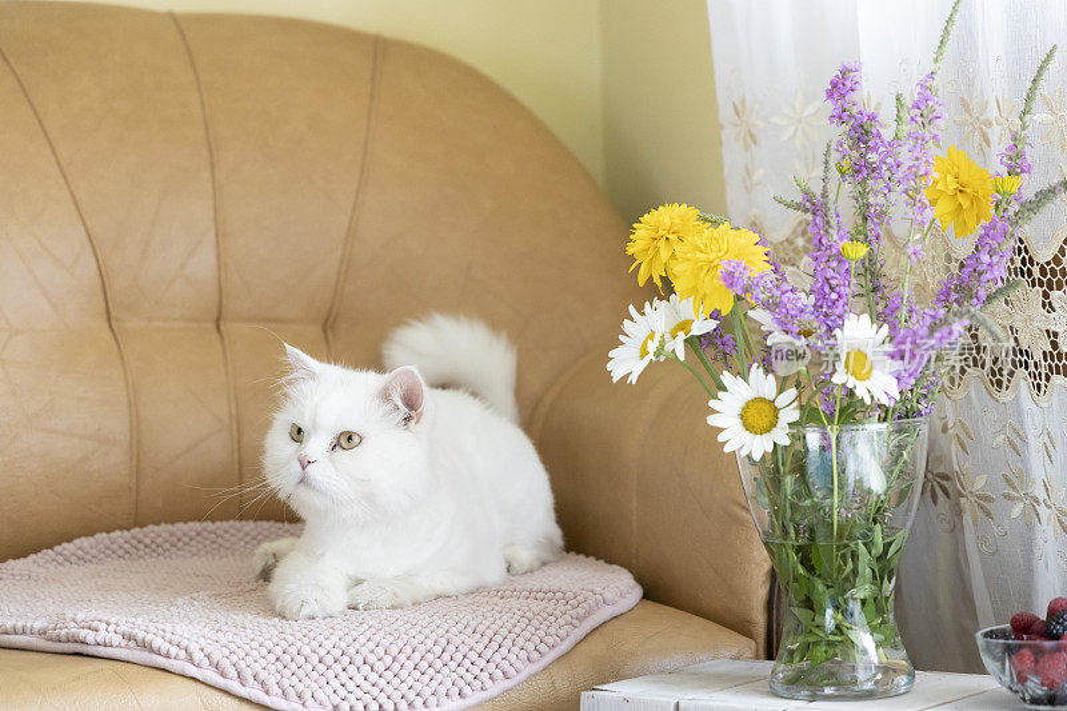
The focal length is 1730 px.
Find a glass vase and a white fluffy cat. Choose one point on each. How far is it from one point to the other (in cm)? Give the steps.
Glass vase: pixel (839, 552), depth ~ 141.8 cm
White fluffy cat: pixel (404, 475), depth ~ 168.9 cm
Difference in the image plane ~ 38.0 cm
Depth difference = 168.9 - 141.8 = 27.1 cm
Total distance = sqrt(difference in the image plane**2 + depth difference**2) = sqrt(38.0**2 + 27.1**2) = 46.7 cm
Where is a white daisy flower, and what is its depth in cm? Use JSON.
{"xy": [754, 414], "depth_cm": 141.0}
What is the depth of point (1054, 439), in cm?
160.2
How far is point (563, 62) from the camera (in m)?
2.523
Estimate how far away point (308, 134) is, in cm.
212.5
